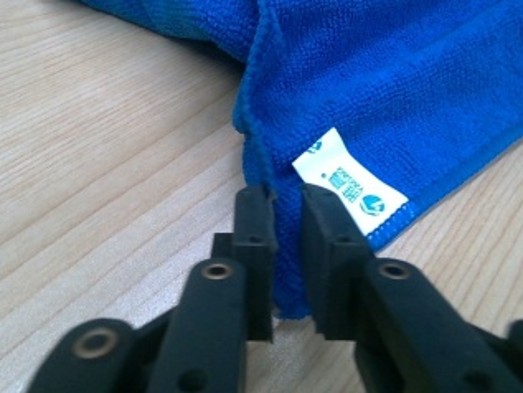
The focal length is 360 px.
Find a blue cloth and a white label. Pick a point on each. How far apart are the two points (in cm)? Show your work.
Blue cloth: at (436, 75), depth ≈ 12.8 cm
White label: at (327, 167), depth ≈ 10.9 cm
Difference in the image plane ≈ 5.6 cm
Depth difference = 12.8 - 10.9 = 1.9 cm
Straight-line distance = √(difference in the image plane² + depth difference²) = √(5.6² + 1.9²) = 5.9 cm
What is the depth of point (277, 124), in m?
0.115
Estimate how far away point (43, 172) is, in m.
0.125
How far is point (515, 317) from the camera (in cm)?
10.3
